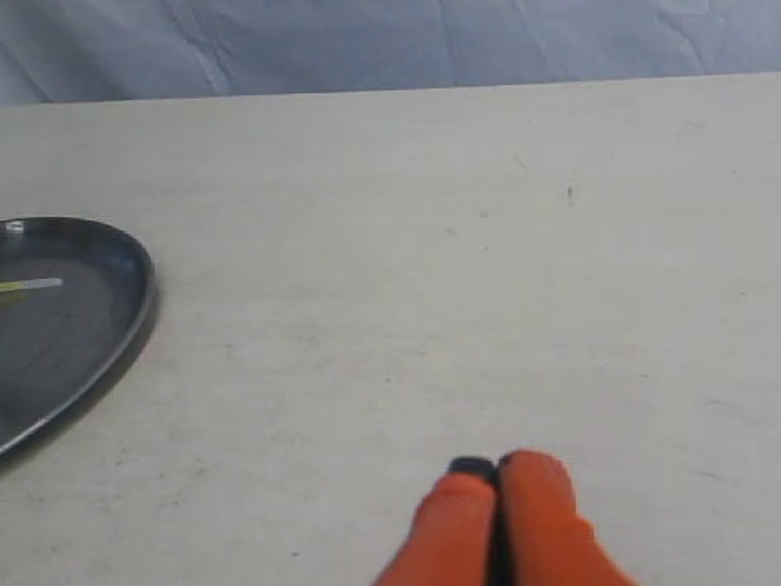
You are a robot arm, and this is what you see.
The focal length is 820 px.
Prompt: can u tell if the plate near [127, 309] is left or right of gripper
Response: Left.

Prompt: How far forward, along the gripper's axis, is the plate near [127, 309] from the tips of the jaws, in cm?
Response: 32.9 centimeters in the pointing direction.

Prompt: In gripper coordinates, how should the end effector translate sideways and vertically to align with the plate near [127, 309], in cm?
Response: Shift 20.4 centimeters to the left and 9.5 centimeters down.

